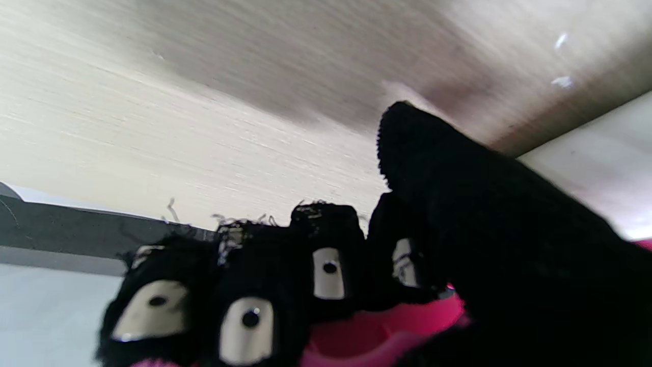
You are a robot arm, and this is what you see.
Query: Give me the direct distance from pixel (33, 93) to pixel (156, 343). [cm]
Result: 13.3 centimeters
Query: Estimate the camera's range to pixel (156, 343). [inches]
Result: 2.6 inches
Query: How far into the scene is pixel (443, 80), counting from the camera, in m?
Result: 0.091 meters
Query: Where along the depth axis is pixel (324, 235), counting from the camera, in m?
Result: 0.091 meters
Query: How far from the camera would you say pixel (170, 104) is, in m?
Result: 0.120 meters
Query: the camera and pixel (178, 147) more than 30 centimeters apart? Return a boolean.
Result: False
